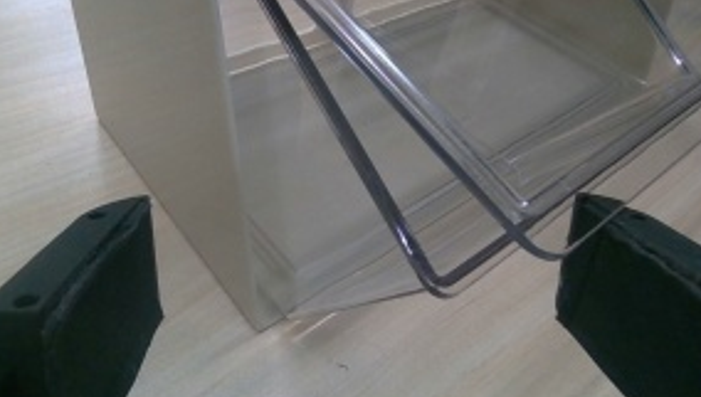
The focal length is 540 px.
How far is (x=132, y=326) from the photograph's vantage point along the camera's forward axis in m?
0.086

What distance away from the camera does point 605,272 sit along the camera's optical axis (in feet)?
0.285

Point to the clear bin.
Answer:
(472, 82)

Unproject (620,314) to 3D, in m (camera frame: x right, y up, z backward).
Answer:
(0.040, -0.017, -0.084)

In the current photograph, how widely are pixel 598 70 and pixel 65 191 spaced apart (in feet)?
0.920

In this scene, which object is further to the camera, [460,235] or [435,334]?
[460,235]

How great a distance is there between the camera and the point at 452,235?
214 mm

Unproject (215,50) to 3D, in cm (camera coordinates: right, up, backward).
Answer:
(-3.0, 3.3, -11.7)

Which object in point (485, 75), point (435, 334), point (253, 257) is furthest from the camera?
point (485, 75)

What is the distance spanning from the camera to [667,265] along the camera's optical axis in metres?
0.077

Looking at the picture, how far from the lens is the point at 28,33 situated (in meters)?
0.258

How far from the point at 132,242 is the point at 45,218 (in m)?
0.127

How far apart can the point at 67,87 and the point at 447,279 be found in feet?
0.689

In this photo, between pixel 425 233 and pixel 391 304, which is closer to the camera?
pixel 391 304

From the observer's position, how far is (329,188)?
0.220 m

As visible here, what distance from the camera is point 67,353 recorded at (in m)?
0.065

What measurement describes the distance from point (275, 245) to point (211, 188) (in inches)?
0.98

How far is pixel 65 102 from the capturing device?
22.8 centimetres
